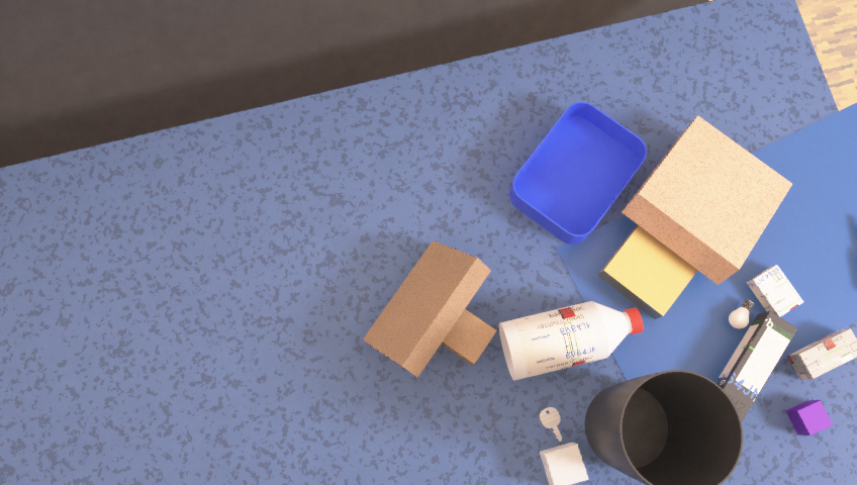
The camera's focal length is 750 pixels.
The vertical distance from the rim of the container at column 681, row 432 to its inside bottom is 20.1 centimeters.
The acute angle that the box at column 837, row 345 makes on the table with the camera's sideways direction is 25 degrees.
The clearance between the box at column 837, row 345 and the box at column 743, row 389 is 1.7 centimeters.
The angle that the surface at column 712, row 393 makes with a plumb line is 1 degree.
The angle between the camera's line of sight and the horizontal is 78 degrees.
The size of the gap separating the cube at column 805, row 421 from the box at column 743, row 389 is 4.9 centimeters.
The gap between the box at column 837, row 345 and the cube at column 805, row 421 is 2.5 centimeters.
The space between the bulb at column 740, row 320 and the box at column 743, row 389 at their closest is 0.7 centimeters.
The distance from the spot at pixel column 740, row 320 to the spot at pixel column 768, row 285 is 5.8 centimeters.
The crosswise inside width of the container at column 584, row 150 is 11.2 centimeters.
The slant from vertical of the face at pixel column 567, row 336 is 87 degrees.
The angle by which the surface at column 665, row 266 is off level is 0 degrees.
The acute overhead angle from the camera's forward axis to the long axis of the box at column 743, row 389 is 36 degrees.
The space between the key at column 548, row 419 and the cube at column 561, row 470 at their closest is 0.4 centimeters.
